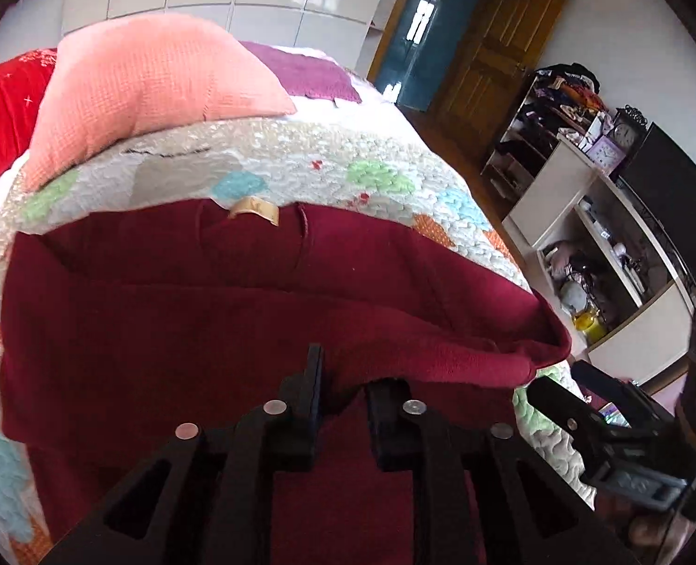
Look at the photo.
1. From the camera, how far is point (x=213, y=154)?
About 30.5 centimeters
2. From the camera, how far is point (x=252, y=62)?
About 33.0 centimeters
3. From the camera, how far is point (x=215, y=276)?
About 19.9 centimeters
